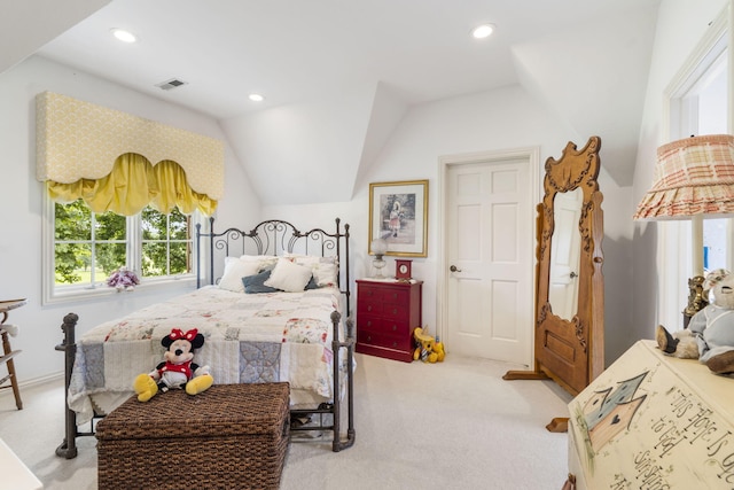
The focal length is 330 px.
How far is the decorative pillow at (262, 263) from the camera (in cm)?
347.9
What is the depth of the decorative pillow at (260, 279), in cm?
313.9
